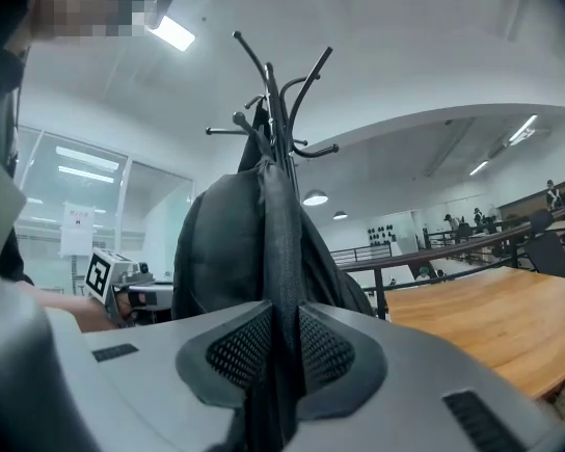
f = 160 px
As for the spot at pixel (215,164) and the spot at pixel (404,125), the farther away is the spot at pixel (215,164).
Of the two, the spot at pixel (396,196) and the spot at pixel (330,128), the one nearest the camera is the spot at pixel (330,128).
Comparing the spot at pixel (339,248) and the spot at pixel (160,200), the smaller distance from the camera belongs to the spot at pixel (160,200).
